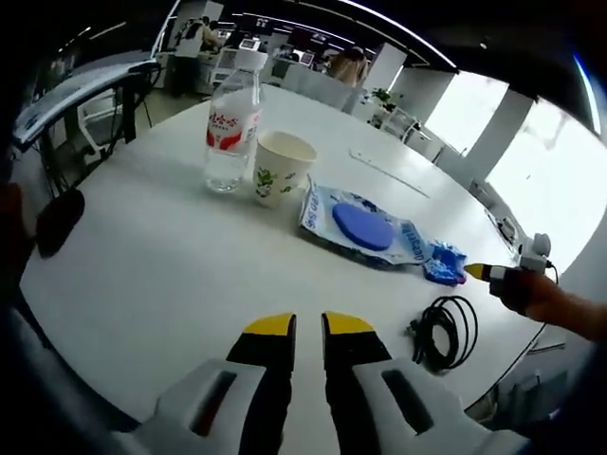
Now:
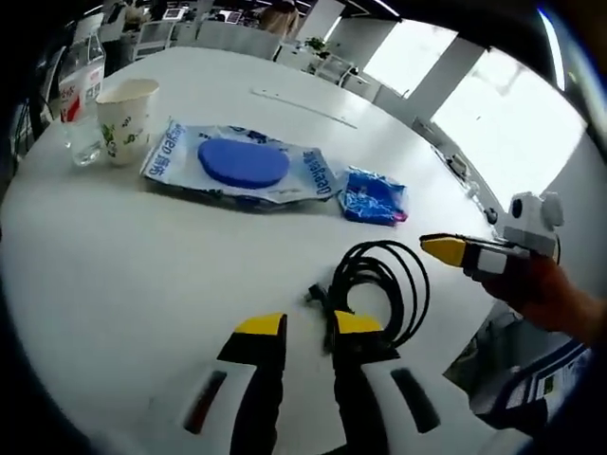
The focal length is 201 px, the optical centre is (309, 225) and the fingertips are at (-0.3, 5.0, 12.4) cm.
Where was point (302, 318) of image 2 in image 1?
[401, 344]
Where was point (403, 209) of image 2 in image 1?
[463, 274]
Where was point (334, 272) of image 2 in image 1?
[421, 317]
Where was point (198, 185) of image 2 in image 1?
[341, 241]
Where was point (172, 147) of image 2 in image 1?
[316, 204]
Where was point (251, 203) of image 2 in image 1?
[376, 262]
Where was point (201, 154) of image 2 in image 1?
[336, 215]
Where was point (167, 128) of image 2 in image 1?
[309, 186]
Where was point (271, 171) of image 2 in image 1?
[385, 238]
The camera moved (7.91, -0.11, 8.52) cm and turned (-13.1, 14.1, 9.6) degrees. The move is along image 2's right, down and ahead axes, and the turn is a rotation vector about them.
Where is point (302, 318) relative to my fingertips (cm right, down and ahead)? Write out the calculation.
In image 1: (401, 344)
Lens distortion: too large to triangulate
Depth by eye: about 14.7 cm
Right of the camera: about -0.6 cm
Down from the camera: about 7.4 cm
From the fingertips = (right, down, depth) - fingertips = (-0.6, 7.4, 14.7) - (-0.3, 5.0, 12.4) = (-0.3, 2.4, 2.3) cm
Would the fingertips close on that exact spot? no
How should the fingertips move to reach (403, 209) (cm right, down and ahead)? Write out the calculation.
In image 1: (463, 274)
Lens distortion: too large to triangulate
Depth by eye: about 30.4 cm
Right of the camera: about 15.5 cm
Down from the camera: about -2.6 cm
From the fingertips = (right, down, depth) - fingertips = (15.5, -2.6, 30.4) - (-0.3, 5.0, 12.4) = (15.8, -7.6, 18.0) cm
Would the fingertips close on that exact spot? no
